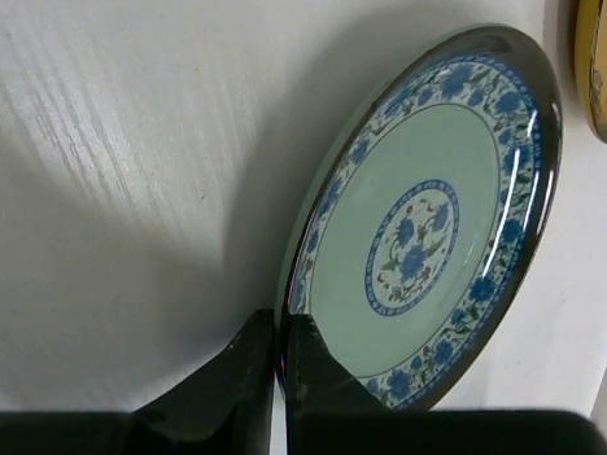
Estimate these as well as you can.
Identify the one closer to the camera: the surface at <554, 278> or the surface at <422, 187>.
surface at <422, 187>
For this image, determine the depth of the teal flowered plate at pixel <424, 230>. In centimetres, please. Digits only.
18.2
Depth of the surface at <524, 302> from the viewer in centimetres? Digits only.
29.2
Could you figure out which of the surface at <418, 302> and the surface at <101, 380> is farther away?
surface at <418, 302>
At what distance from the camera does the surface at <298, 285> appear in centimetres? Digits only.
14.4
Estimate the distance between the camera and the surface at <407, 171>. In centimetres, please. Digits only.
16.3
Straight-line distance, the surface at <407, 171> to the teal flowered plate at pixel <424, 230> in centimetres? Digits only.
2.8
